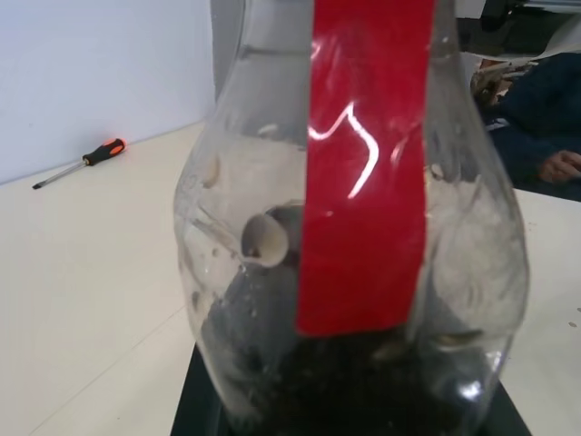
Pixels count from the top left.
I need to know which of the spot at pixel (34, 193) and the spot at pixel (81, 407) is farther from the camera.

spot at pixel (34, 193)

Along the viewing direction, how far away is the spot at pixel (63, 349) (inches)? Leave out the unit.

10.9

Which one is closer to the lens, the spot at pixel (83, 361) or the spot at pixel (353, 251), in this image?

spot at pixel (353, 251)

How much is the distance from the spot at pixel (360, 228) to the spot at pixel (353, 251) (inches)? Leave out the unit.

0.2

How far apart, point to point, are the spot at pixel (81, 407) and the spot at pixel (34, 193) (inches)? Leave out the unit.

15.5

Find the distance between the spot at pixel (63, 349) and the spot at pixel (83, 361). Answer in inches. Leave out the unit.

1.0

Estimate the camera's range to the spot at pixel (360, 228). Answer in inches. Leave out the unit.

3.5

Say the depth of the spot at pixel (59, 358). Answer in inches. Leave out the unit.

10.6

